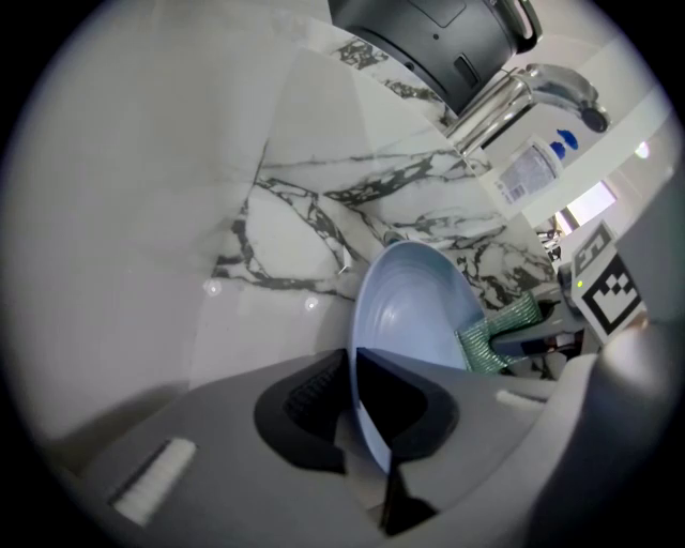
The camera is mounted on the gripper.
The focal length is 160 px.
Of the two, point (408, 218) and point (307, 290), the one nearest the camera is point (307, 290).
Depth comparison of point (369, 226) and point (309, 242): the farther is point (369, 226).
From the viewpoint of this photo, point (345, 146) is 5.2 inches away.
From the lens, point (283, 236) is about 5.2 inches away.
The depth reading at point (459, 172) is 5.8 inches.
